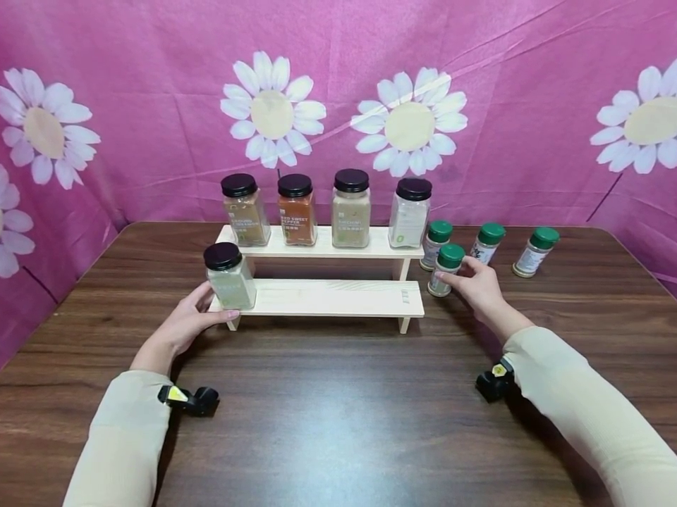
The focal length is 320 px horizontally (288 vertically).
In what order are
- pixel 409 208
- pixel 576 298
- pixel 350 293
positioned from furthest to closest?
1. pixel 576 298
2. pixel 350 293
3. pixel 409 208

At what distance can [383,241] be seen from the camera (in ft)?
1.517

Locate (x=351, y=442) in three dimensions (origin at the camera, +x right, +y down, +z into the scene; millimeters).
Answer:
(15, 239, 369)

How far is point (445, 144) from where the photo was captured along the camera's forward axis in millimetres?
545

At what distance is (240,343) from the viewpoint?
46.9 centimetres

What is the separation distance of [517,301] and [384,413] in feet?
0.979

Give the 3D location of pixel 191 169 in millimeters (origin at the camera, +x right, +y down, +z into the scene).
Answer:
(-282, -180, 629)

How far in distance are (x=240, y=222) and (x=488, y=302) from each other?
0.341 meters

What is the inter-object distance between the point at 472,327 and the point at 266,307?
0.304m

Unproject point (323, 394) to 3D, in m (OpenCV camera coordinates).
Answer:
(-0.019, 0.198, 0.410)

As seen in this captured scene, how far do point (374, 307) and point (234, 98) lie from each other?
0.439 m

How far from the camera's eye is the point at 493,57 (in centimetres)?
45.8

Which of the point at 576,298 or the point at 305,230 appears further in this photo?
the point at 576,298

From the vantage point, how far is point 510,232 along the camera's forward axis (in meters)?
0.596

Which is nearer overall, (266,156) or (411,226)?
(411,226)

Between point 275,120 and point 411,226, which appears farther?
point 275,120

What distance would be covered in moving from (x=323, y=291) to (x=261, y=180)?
0.904ft

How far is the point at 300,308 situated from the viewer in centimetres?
45.8

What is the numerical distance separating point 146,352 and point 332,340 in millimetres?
235

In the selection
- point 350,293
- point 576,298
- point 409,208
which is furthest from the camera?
point 576,298

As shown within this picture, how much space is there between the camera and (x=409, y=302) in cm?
45.8

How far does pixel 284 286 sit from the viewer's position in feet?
1.572

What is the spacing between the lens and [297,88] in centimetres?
50.5
